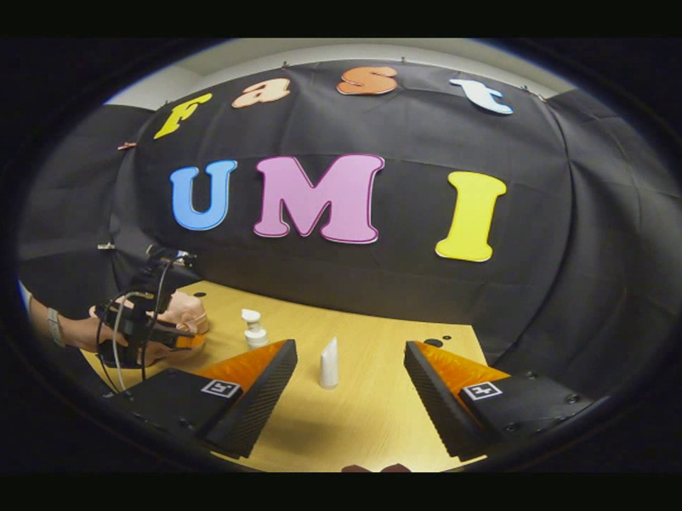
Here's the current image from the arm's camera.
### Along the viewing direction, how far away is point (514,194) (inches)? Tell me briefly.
It's roughly 16.8 in from the lens.

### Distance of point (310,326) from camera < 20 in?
no

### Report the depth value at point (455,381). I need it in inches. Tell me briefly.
Looks like 3.0 in.

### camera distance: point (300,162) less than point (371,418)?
no

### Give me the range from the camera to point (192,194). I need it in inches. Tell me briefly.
It's roughly 25.0 in from the lens.

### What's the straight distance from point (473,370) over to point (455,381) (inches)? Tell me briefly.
About 0.7 in apart.

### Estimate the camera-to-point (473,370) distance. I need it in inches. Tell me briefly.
I'd say 3.3 in.

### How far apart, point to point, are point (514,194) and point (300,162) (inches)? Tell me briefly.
They're about 24.7 in apart.

